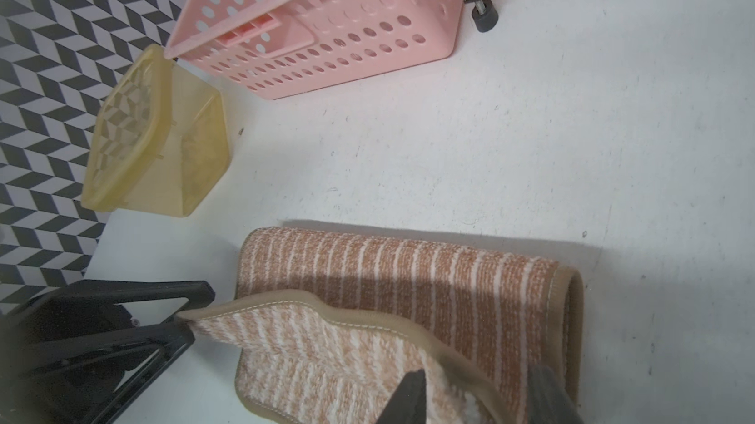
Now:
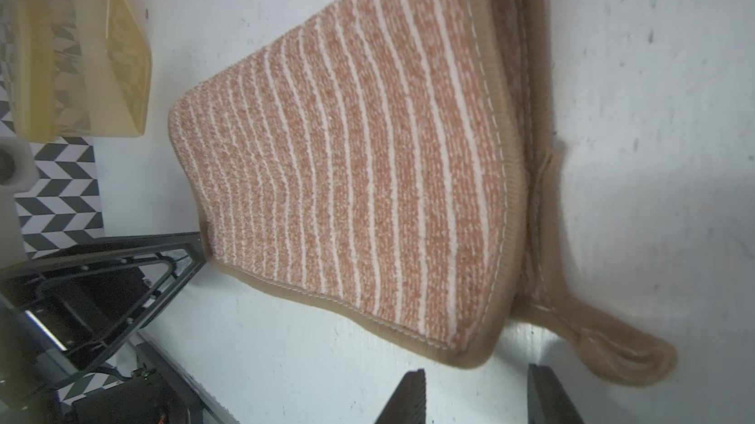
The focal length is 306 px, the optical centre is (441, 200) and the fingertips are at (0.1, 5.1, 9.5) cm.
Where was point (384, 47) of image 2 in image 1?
[468, 301]
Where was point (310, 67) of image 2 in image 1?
[397, 275]
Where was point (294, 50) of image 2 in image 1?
[389, 259]
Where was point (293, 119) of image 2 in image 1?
[367, 300]
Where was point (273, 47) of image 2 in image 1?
[370, 246]
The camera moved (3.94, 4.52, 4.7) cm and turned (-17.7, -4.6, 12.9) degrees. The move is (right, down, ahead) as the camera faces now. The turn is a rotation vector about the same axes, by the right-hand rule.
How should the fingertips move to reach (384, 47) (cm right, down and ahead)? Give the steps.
Match in image 1: (468, 301)
Lens distortion: small, but non-square pixels can throw off triangulation
Estimated depth ≈ 9.9 cm
Right of the camera ≈ -1.8 cm
Down from the camera ≈ -4.6 cm
Offset = (right, down, depth) - fingertips = (-1.8, -4.6, 9.9) - (0.1, 5.1, 9.5) = (-1.9, -9.7, 0.4) cm
Is that point where the fingertips would close? no
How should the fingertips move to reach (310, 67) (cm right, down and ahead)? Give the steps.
Match in image 1: (397, 275)
Lens distortion: small, but non-square pixels can throw off triangulation
Estimated depth ≈ 12.4 cm
Right of the camera ≈ -5.4 cm
Down from the camera ≈ -5.0 cm
Offset = (right, down, depth) - fingertips = (-5.4, -5.0, 12.4) - (0.1, 5.1, 9.5) = (-5.5, -10.1, 2.9) cm
Is that point where the fingertips would close? no
